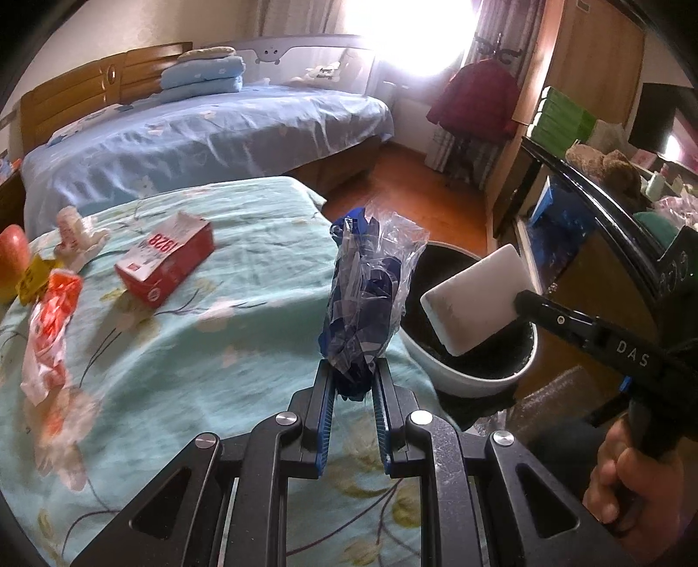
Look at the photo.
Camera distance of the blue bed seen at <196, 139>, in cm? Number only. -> 39.6
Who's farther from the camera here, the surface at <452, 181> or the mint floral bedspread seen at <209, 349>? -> surface at <452, 181>
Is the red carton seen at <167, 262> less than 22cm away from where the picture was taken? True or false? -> true
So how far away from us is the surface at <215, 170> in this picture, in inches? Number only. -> 18.4
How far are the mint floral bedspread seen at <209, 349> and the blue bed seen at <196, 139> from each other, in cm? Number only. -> 48.2
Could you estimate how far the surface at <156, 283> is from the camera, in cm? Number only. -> 15.3
